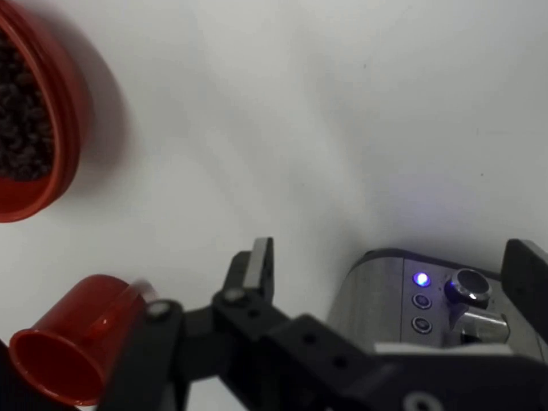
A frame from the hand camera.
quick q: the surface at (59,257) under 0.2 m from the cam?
No
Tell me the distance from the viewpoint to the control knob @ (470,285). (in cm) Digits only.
23
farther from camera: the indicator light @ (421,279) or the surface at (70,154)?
surface at (70,154)
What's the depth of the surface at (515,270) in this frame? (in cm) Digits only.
15
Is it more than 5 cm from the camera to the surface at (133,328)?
Yes
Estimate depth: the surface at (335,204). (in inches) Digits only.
12
